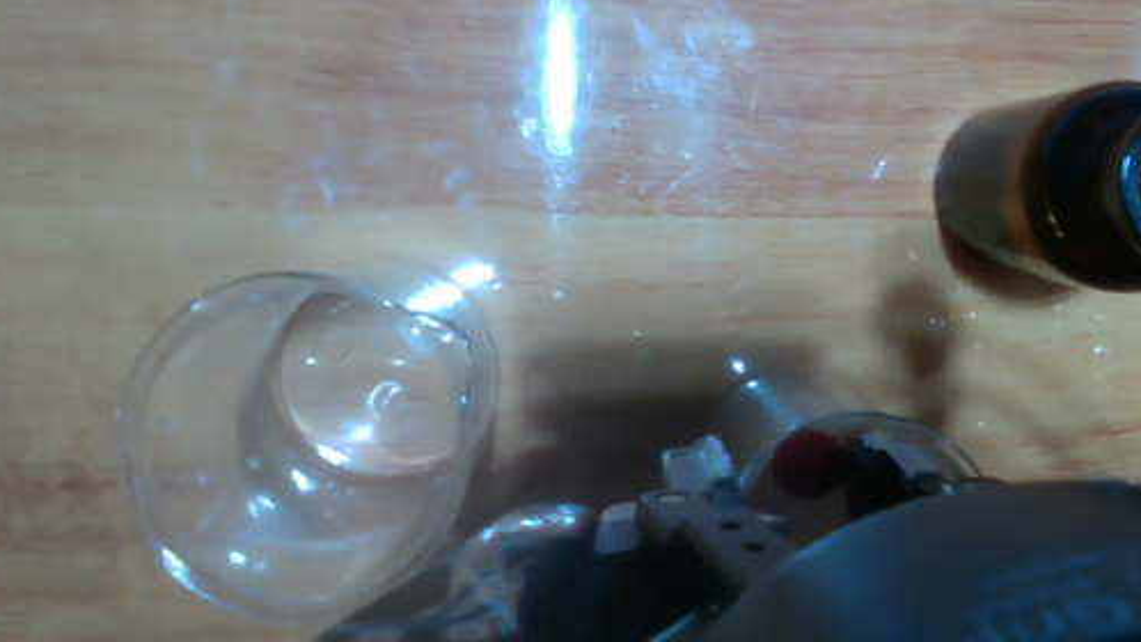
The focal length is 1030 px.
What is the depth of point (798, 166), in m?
0.34
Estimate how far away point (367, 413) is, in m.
0.33
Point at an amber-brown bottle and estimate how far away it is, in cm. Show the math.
Position in the image: (1114, 182)
Edge pixels: (1099, 288), (1129, 82)
Size in pixels = sqrt((1129 - 1099)**2 + (288 - 82)**2) = 208 px
Actual size ~ 5.3 cm
Depth = focal length * actual size / size in pixels = 1030 * 5.3 / 208 = 26.2 cm
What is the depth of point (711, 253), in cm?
33.7
